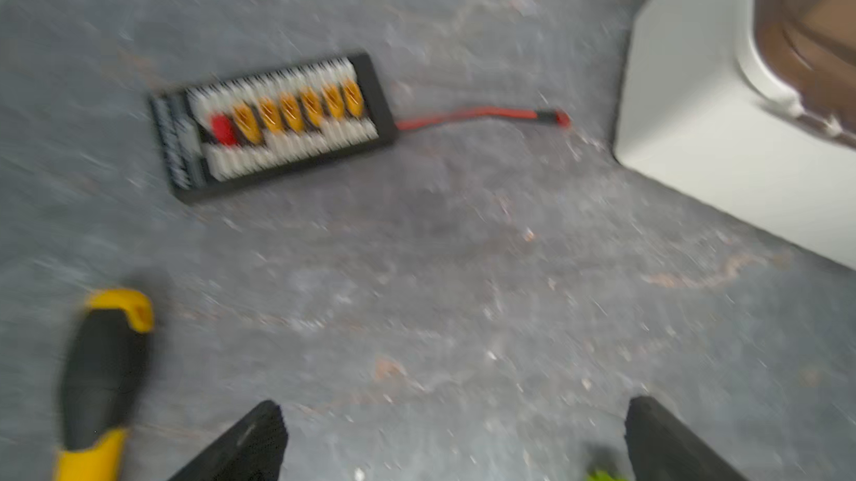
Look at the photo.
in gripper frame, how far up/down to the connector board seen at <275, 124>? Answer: up by 3.9 centimetres
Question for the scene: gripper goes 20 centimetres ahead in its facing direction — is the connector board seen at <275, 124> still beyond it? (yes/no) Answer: no
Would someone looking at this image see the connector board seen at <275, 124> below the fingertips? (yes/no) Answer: no
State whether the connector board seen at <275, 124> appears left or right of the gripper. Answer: left
